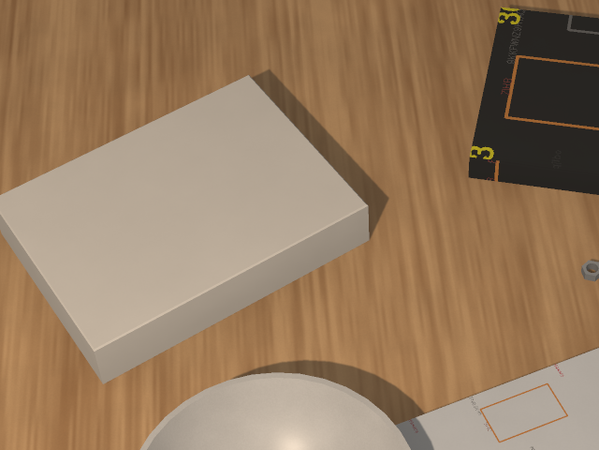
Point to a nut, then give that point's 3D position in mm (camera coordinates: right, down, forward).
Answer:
(589, 275), at (154, 27, 780)

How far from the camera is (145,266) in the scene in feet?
2.52

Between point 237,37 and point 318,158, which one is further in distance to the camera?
point 237,37

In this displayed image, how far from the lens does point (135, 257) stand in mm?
771

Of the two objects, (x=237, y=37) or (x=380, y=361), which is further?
(x=237, y=37)

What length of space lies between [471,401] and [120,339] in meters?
0.18

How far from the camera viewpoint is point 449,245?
0.81 meters

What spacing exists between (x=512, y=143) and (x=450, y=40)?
0.11 m

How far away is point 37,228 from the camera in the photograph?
78.7cm

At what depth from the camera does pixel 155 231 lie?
0.78 metres

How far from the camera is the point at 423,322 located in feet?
2.53

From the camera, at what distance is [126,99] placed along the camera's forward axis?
890 millimetres

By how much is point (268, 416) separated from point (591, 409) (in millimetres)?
158

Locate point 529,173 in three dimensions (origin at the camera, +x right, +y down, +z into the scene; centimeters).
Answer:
(12.9, -2.9, 82.1)

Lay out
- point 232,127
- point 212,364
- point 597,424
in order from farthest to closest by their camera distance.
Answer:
point 232,127
point 212,364
point 597,424

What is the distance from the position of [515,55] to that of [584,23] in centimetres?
5.1

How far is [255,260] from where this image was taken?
0.77 metres

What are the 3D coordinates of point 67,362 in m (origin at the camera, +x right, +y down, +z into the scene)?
(-0.121, 0.072, 0.768)
